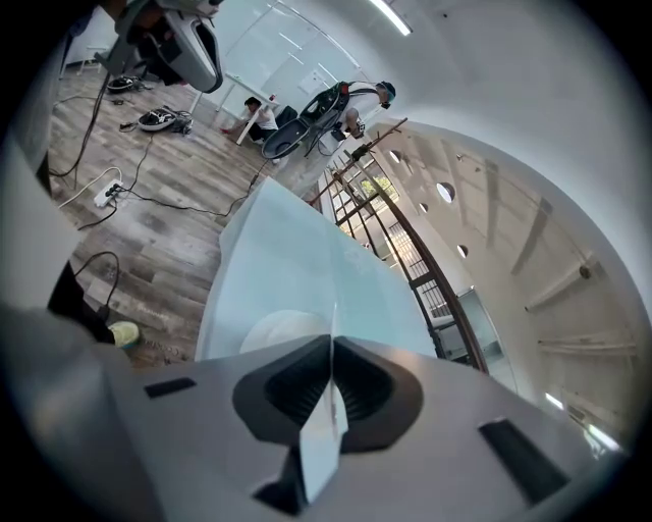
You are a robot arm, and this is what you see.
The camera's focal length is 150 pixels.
Seen from the camera, of the spot at pixel [226, 294] and the spot at pixel [300, 151] the further one is the spot at pixel [300, 151].
The direct distance between the spot at pixel [264, 201] and the spot at pixel [226, 135] works out to 2566 millimeters.
The distance between the camera and the spot at pixel [321, 236] comes out to 411 millimeters.
The real-world distance between the spot at pixel [293, 155] and the spot at pixel [230, 311] is approximately 1536 millimeters.
